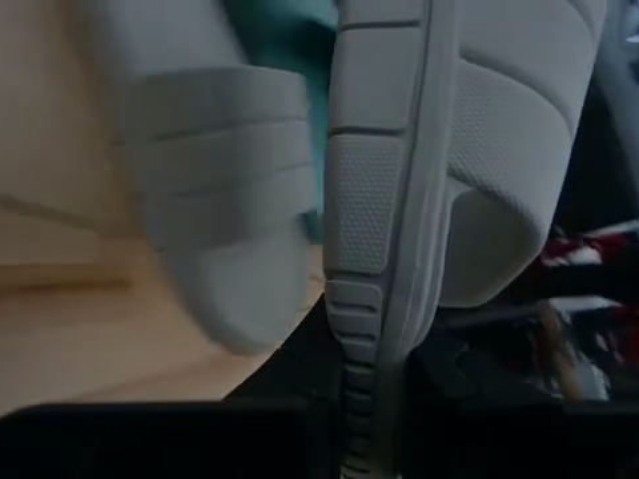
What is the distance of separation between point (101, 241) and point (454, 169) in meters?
0.329

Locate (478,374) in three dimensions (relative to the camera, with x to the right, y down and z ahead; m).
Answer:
(0.024, 0.020, 0.065)

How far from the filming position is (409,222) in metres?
0.077

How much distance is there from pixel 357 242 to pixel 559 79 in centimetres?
5.3

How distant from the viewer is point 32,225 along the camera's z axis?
11.77 inches

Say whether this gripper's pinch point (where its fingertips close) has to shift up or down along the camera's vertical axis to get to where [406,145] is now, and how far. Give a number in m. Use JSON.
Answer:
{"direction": "up", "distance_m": 0.037}

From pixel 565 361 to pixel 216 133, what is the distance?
2.504 meters

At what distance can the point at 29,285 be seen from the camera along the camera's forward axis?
0.946ft

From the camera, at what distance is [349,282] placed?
0.078 metres

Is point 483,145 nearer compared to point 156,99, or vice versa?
point 483,145

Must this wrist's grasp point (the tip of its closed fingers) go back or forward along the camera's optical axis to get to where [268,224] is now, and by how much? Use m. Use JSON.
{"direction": "forward", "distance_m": 0.090}

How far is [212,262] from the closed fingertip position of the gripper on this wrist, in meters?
0.100

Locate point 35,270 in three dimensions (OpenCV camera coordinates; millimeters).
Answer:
(-195, 22, 293)

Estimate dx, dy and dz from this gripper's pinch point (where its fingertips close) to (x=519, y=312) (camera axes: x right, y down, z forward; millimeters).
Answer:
(1080, 375, 2222)

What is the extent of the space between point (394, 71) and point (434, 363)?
5.1 cm

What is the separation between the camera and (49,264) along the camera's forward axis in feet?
0.993

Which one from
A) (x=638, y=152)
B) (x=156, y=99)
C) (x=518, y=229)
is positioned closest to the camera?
(x=518, y=229)

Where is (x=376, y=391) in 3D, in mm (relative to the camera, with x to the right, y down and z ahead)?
(10, 28, 78)

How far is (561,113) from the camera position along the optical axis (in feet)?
0.287

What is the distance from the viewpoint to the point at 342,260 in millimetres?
79

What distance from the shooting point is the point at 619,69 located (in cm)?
429.7

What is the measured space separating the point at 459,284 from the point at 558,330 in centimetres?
247.4

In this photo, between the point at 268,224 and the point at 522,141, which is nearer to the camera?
the point at 522,141

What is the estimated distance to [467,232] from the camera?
0.315ft

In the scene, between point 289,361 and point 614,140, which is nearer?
point 289,361

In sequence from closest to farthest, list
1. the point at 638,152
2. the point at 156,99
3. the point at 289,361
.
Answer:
the point at 289,361 < the point at 156,99 < the point at 638,152

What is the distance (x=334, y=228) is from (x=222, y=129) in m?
0.117
